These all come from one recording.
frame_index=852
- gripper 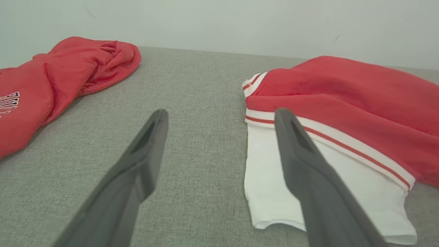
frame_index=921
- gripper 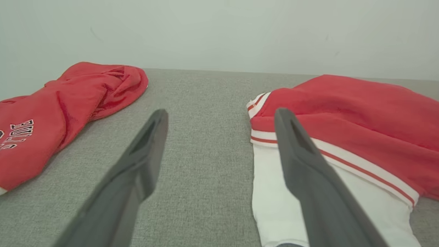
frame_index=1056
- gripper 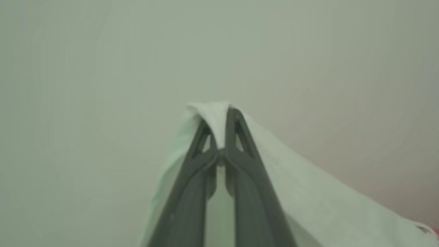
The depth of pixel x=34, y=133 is 21.8 centimetres.
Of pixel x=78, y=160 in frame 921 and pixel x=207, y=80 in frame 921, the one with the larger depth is pixel x=207, y=80 in frame 921.
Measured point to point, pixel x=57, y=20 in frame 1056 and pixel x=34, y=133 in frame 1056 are 12.3 centimetres apart.
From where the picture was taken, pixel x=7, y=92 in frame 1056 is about 21.5 centimetres away.
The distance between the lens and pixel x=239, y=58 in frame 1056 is 29.8 centimetres.
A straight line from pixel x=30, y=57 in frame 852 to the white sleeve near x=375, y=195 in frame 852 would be 79.0 centimetres long.
